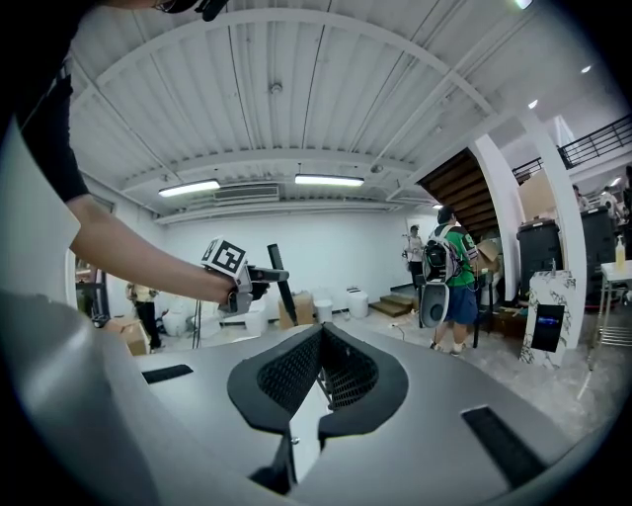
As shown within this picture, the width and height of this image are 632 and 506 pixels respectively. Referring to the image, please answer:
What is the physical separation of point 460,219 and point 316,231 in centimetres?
360.7

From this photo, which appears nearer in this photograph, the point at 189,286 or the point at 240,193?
the point at 189,286

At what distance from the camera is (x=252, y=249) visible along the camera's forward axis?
3.185 metres

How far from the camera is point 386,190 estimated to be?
3184mm

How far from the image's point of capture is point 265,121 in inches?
53.70

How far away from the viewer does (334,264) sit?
139.68 inches

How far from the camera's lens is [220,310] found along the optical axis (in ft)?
0.915

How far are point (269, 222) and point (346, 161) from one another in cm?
217.5

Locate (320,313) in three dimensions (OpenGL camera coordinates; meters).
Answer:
(-0.081, -1.205, -2.798)

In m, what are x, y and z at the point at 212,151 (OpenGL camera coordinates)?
(-1.615, 1.454, -1.616)

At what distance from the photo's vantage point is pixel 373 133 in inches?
68.25

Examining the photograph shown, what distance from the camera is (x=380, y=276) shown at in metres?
3.772

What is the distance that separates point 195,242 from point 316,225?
2.978m

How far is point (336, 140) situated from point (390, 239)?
2.977m

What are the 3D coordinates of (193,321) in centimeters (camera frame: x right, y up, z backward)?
(-257.6, -136.1, -220.8)

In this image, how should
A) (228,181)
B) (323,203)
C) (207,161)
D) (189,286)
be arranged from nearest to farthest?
1. (189,286)
2. (207,161)
3. (228,181)
4. (323,203)

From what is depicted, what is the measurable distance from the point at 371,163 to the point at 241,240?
3.077 metres

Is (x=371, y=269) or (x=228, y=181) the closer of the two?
(x=228, y=181)

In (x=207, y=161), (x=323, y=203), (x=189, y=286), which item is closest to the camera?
(x=189, y=286)

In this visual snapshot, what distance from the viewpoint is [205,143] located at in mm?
1437

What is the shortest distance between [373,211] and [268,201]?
9.041 feet

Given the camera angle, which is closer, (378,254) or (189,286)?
(189,286)

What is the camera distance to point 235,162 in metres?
1.729
